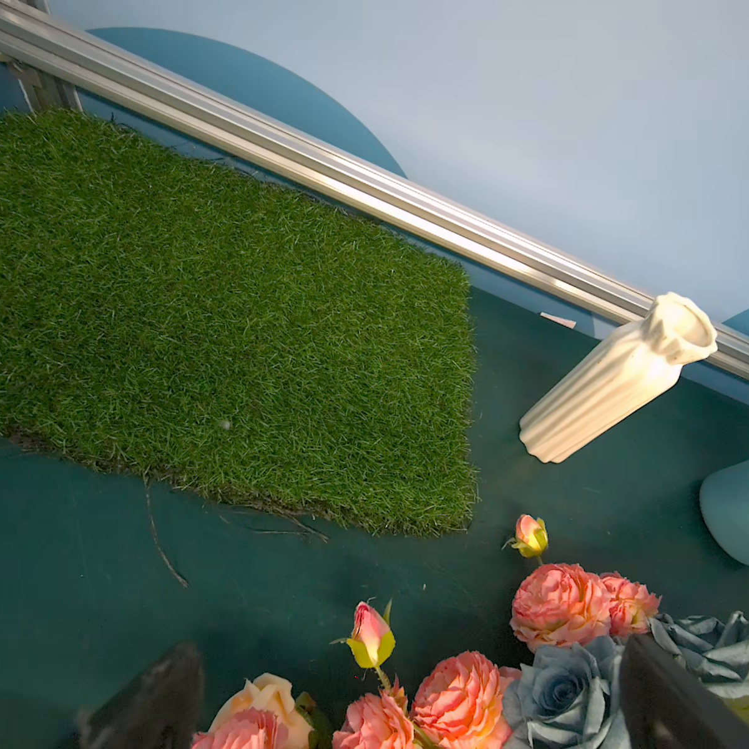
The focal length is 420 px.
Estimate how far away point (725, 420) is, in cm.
52.2
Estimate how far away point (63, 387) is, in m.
0.305
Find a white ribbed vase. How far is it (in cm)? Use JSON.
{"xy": [627, 372], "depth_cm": 29.8}
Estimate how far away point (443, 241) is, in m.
0.418
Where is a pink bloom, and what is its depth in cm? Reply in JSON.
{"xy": [561, 599], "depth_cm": 29.4}
